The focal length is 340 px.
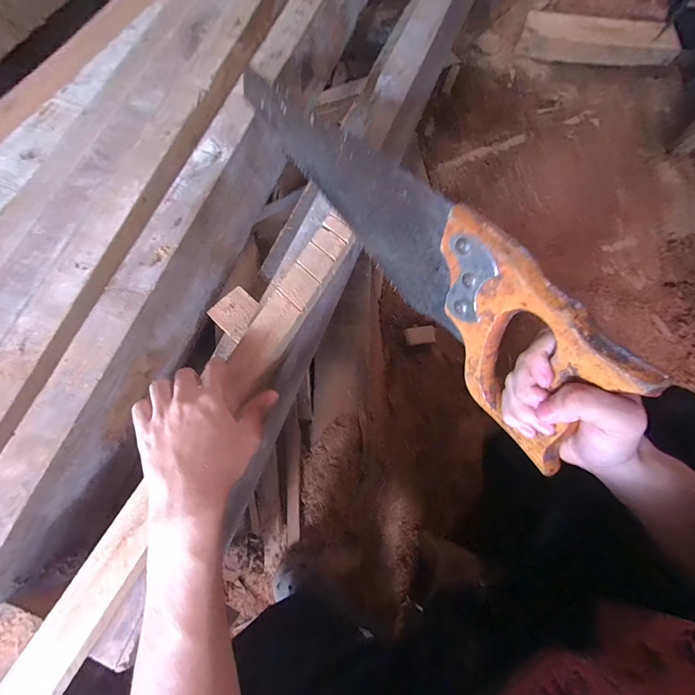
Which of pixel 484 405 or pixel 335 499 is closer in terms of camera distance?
pixel 484 405

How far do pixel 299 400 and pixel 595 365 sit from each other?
1.887 ft

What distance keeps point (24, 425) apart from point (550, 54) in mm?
1711

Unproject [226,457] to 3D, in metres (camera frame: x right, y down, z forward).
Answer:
(-0.095, 0.087, 0.269)

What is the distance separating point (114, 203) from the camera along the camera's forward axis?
435 millimetres

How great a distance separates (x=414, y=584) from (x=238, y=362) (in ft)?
1.89

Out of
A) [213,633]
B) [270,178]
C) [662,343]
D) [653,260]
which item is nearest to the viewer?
[213,633]

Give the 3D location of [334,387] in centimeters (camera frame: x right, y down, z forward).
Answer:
(-2.8, 8.6, 73.3)

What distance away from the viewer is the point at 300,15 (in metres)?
0.57

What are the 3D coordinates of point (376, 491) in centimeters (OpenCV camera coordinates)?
(6.0, 29.2, 69.5)

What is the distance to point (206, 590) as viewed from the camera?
22.6 cm

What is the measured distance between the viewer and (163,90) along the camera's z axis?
1.652ft

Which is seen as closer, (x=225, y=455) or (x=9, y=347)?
(x=225, y=455)

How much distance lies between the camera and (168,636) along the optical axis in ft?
0.70

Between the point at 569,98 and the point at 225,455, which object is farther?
the point at 569,98

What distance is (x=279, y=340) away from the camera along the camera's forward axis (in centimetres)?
35.2

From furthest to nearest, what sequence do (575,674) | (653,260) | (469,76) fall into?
(469,76) → (653,260) → (575,674)

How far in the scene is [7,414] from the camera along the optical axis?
1.144 feet

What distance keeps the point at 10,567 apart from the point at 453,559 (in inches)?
22.29

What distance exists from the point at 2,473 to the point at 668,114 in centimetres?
165.7

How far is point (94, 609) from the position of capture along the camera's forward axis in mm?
275

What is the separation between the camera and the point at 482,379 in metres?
0.29

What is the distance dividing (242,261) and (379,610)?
660mm
